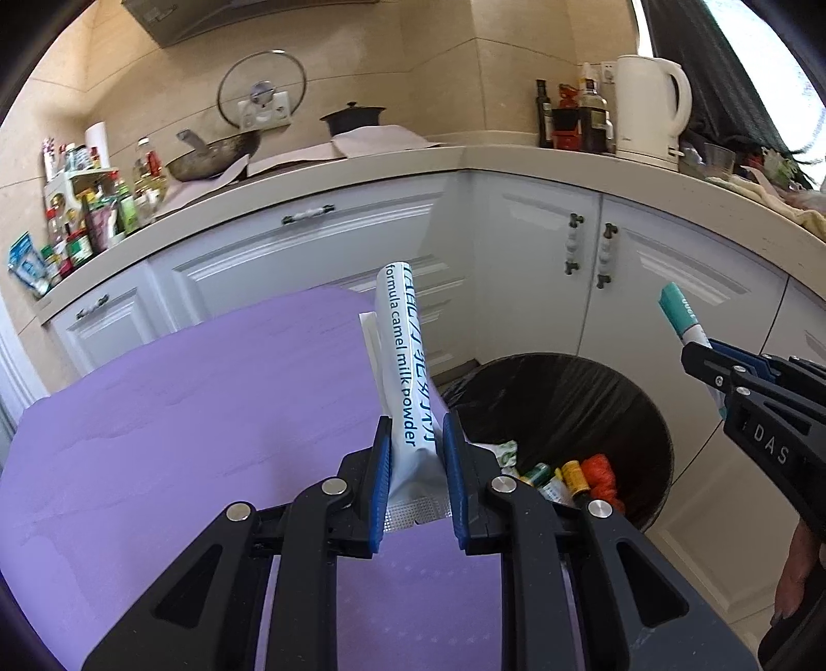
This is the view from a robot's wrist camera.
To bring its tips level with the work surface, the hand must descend 7.1 cm.
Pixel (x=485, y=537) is 10.2 cm above the work surface.
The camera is 17.7 cm above the work surface.
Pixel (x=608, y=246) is 2.5 cm above the work surface.
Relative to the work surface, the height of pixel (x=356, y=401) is 0.0 cm.
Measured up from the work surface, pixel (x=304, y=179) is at 14.2 cm.
